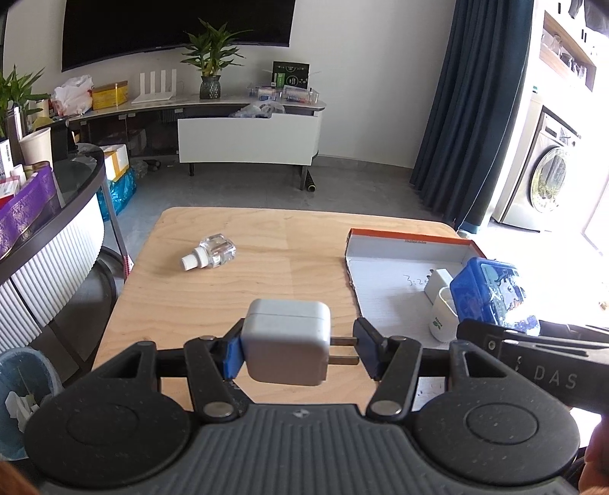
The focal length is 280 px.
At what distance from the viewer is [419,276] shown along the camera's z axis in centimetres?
39.0

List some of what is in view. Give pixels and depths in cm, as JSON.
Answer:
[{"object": "orange-rimmed tray", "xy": [415, 244], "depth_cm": 40.4}, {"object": "white charger", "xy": [286, 341], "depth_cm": 11.3}]

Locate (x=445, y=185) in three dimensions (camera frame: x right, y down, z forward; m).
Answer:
(0.723, -0.378, 1.278)

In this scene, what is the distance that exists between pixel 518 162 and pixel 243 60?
163.6 centimetres

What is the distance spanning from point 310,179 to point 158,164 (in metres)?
0.868

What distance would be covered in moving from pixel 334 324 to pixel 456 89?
1429 mm

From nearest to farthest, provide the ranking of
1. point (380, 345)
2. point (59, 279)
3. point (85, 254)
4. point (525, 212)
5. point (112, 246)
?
point (380, 345) < point (59, 279) < point (85, 254) < point (112, 246) < point (525, 212)

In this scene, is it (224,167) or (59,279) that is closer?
(59,279)

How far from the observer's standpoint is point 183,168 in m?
1.449

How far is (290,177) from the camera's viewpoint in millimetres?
1486

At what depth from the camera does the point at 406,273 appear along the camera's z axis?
0.392 m

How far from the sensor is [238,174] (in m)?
1.447

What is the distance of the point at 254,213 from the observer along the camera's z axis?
0.475m

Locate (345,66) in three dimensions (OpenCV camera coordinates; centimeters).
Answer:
(22.6, -104.5, 125.9)

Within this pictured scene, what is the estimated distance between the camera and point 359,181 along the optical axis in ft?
5.163

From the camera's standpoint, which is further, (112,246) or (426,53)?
(426,53)

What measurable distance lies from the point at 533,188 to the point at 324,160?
1.357 metres

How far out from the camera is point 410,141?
5.186 ft
